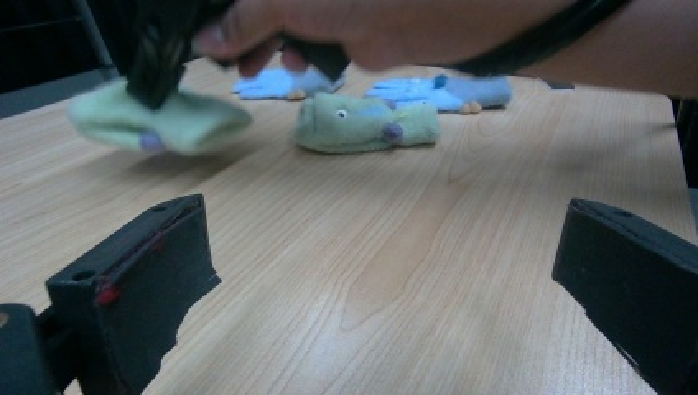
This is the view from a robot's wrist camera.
Input: Which way, right or left, is the correct direction to pan the camera to centre the fuzzy blue glove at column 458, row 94?
Output: right
Input: To fix the centring error on the fuzzy blue glove, should the camera be rotated left or right?
Output: right
Input: Turn the picture a quarter turn counterclockwise: would the plush toy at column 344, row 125 be above or below the green mitten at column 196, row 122?
Output: above
Input: If columns are counted from the image's left edge, is the plush toy's column number minus the green mitten's negative or positive?
Output: positive
